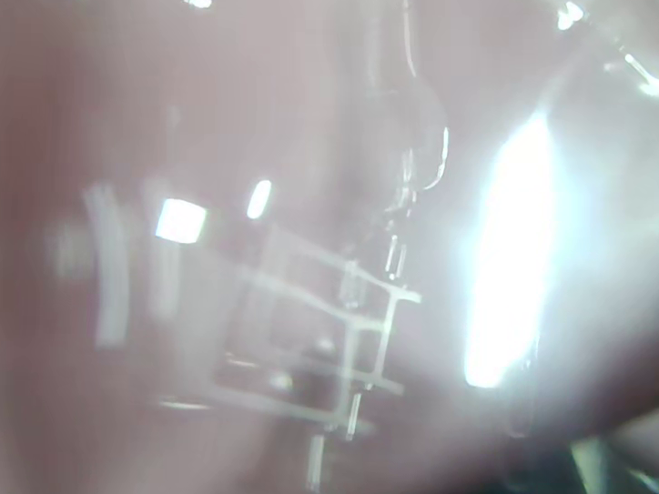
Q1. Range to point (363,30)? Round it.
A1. ~9 cm

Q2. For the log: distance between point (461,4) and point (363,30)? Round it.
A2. ~2 cm

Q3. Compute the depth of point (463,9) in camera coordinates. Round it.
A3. ~9 cm

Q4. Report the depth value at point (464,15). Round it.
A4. ~9 cm

